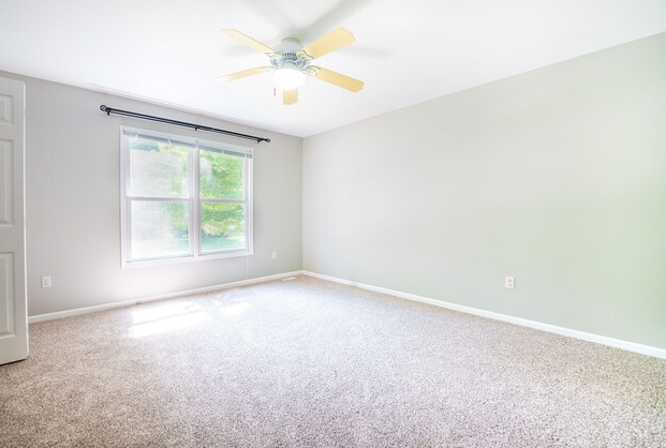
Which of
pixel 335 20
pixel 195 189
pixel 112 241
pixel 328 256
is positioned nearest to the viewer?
pixel 335 20

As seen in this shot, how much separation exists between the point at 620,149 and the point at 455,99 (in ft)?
5.05

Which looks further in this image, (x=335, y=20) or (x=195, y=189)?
(x=195, y=189)

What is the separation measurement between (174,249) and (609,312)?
4.61 metres

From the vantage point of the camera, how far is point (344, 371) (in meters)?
2.01

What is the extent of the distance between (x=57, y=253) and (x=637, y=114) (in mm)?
5418

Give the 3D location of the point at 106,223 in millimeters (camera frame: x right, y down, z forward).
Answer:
(-2558, -5, 3266)

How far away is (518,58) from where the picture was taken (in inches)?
101

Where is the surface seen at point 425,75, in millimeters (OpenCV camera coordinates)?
(906, -1460, 2856)

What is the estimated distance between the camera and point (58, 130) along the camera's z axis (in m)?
2.98

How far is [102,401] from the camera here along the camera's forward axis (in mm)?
1659

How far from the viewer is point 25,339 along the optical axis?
215 centimetres

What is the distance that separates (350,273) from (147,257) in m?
2.72

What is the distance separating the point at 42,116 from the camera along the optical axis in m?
2.91

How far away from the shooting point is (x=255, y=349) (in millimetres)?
2321

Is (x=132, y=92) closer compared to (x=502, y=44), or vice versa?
(x=502, y=44)

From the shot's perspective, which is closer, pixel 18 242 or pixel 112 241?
pixel 18 242

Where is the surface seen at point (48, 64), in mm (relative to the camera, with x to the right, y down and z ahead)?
(-2601, -1457, 2651)

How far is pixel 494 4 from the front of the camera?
191cm

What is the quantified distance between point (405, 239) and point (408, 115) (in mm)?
1587

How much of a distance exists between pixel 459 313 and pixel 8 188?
4112mm

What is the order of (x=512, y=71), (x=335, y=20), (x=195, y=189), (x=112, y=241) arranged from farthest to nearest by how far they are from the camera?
(x=195, y=189)
(x=112, y=241)
(x=512, y=71)
(x=335, y=20)

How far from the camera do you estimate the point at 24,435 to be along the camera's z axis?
4.56 ft
